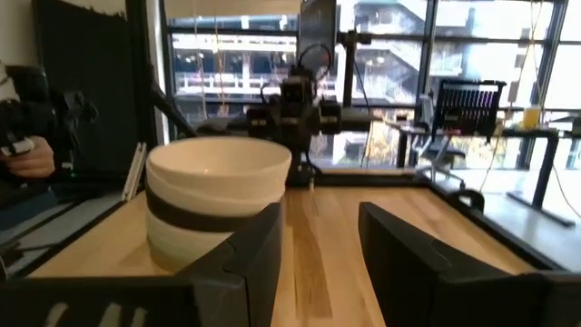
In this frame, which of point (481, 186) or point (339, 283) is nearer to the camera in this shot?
point (339, 283)

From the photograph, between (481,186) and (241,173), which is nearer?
(241,173)

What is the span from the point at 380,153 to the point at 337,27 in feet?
8.98

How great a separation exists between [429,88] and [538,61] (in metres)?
1.41

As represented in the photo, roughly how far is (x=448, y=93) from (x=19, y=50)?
130.75 inches

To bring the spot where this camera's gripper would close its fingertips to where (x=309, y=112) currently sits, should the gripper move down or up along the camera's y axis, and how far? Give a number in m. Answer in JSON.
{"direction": "up", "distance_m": 0.119}

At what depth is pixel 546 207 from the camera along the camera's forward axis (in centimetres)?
291.3

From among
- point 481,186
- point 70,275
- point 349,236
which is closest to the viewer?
point 70,275

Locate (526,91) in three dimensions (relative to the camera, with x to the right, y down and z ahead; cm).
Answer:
(298.6, -94.2, 378.9)

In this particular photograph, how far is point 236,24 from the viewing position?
3518 millimetres

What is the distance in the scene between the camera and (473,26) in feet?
11.88

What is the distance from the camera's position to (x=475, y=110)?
91.59 inches

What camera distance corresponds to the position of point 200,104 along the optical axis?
366.9 cm

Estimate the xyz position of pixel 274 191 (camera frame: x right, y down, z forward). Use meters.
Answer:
(-0.021, 0.027, 0.297)

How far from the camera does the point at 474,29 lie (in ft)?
11.89

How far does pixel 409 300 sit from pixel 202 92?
12.720ft

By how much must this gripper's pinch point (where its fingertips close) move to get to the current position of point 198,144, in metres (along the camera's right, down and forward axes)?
(-0.130, -0.042, 0.252)

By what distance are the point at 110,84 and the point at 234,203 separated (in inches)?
128.97

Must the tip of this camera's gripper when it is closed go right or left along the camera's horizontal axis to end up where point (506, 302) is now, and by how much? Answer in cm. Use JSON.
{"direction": "right", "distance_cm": 1.9}

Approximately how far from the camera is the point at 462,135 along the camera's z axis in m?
2.38

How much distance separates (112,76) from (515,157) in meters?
4.74

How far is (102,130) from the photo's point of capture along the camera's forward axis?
2864 millimetres

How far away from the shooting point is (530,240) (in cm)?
233.6

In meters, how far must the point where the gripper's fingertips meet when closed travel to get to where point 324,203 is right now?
0.58

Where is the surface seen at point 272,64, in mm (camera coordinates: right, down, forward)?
(-281, -1204, 3588)

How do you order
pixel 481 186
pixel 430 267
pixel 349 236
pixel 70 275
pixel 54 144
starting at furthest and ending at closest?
pixel 481 186, pixel 54 144, pixel 349 236, pixel 70 275, pixel 430 267

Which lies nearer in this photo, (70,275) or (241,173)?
(241,173)
